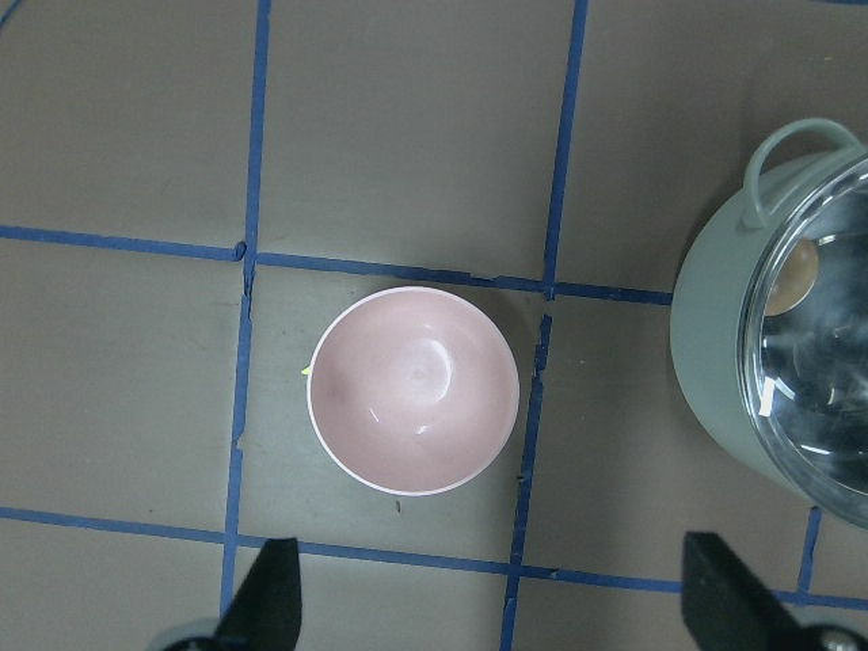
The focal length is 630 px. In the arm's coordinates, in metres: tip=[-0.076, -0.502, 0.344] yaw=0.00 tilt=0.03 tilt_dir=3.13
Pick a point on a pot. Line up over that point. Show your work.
Pot: pixel (749, 284)
Where the gripper would land: (466, 357)
Offset right in the image ≈ 0.168 m
Offset up in the image ≈ 0.059 m
Image right, in the arm's axes = (cos(yaw), sin(yaw)) = (cos(0.00), sin(0.00)) = (1.000, 0.000)
Image up, in the arm's axes = (-sin(yaw), cos(yaw)) = (0.000, 1.000)
Move = offset right × image right + offset up × image up = 0.168 × (1.000, 0.000) + 0.059 × (0.000, 1.000) = (0.168, 0.059) m
Goal = tip + move = (-0.076, -0.502) + (0.168, 0.059) = (0.092, -0.443) m
Distance to move = √(0.168² + 0.059²) = 0.178 m
Lined up before moving (within 0.02 m)? 0.178 ≥ 0.02, so no
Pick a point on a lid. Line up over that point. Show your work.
Lid: pixel (803, 339)
Where the gripper would land: (466, 357)
Offset right in the image ≈ 0.246 m
Offset up in the image ≈ 0.014 m
Image right, in the arm's axes = (cos(yaw), sin(yaw)) = (cos(0.00), sin(0.00)) = (1.000, 0.000)
Image up, in the arm's axes = (-sin(yaw), cos(yaw)) = (0.000, 1.000)
Move = offset right × image right + offset up × image up = 0.246 × (1.000, 0.000) + 0.014 × (0.000, 1.000) = (0.246, 0.014) m
Goal = tip + move = (-0.076, -0.502) + (0.246, 0.014) = (0.170, -0.488) m
Distance to move = √(0.246² + 0.014²) = 0.246 m
Lined up before moving (within 0.02 m)? 0.246 ≥ 0.02, so no
